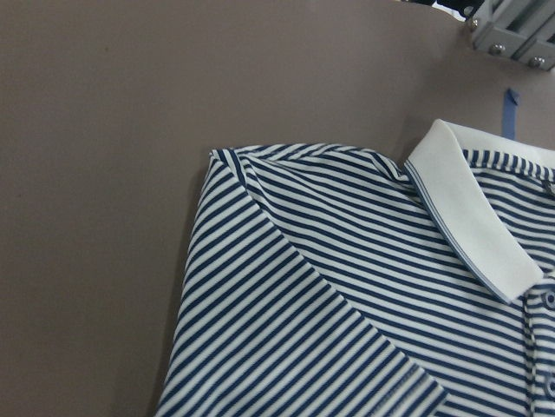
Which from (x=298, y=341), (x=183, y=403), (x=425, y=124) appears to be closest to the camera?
(x=183, y=403)

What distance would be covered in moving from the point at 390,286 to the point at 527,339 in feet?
0.275

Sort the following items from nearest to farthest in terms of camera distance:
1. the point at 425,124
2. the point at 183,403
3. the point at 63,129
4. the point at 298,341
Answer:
the point at 183,403 < the point at 298,341 < the point at 63,129 < the point at 425,124

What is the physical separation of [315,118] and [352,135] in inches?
1.06

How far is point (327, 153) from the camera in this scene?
0.246 meters

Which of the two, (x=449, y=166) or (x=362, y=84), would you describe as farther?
(x=362, y=84)

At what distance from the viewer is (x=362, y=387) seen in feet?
0.658

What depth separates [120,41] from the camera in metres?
0.261

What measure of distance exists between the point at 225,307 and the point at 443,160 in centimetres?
15.8

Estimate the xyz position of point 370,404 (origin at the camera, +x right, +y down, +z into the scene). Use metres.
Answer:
(0.046, 0.095, 0.198)

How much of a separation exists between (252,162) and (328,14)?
0.142m

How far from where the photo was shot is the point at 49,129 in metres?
0.231

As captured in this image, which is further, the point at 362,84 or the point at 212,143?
the point at 362,84

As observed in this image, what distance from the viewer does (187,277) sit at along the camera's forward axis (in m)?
0.206

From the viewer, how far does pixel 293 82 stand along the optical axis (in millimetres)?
271

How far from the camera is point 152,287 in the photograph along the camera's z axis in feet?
0.685

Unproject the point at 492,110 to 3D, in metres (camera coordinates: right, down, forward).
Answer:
(0.155, -0.072, 0.291)

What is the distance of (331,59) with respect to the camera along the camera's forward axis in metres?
0.283

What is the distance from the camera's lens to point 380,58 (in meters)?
0.291

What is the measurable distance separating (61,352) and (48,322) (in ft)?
0.052

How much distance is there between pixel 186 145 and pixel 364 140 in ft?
0.375

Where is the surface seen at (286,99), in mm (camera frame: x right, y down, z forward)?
(6, -73, 265)

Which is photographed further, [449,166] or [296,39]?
[296,39]
